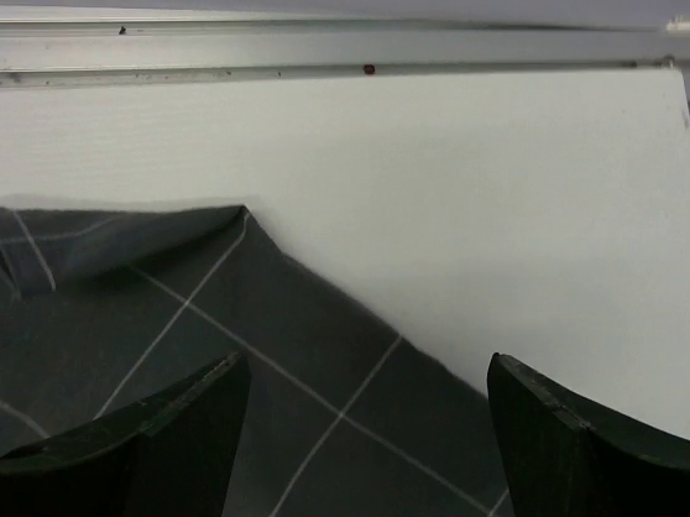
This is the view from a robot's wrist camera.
Question: How far away from the viewer does the dark grey checked cloth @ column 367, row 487 sit?
Answer: Roughly 25.1 cm.

Question: Estimate how far the dark grey checked cloth sits to the left or right of the gripper tips.
Answer: Close to 0.1 cm to the right.

